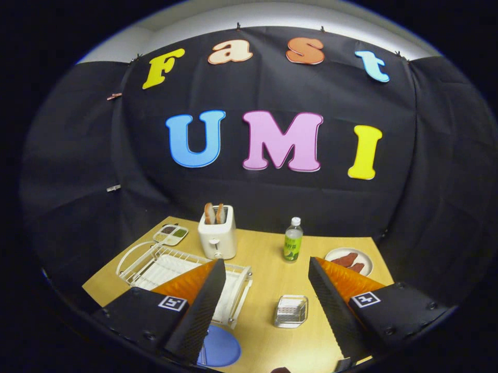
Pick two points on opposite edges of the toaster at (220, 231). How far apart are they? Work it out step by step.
True size ≈ 12.8 cm
Opposite edges: (198, 233), (235, 231)
Size in the image = √((235 - 198)² + (233 - 231)²) = 37 px
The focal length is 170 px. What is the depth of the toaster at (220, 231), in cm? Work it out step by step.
Distance from the camera = focal length · true size / size in the image = 170 · 12.8 / 37 = 58.8 cm
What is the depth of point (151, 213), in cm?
90.5
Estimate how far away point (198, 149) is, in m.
0.750
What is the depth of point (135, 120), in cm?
69.2
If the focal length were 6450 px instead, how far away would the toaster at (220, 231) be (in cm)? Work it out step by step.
Distance from the camera = focal length · true size / size in the image = 6450 · 12.8 / 37 = 2231.4 cm
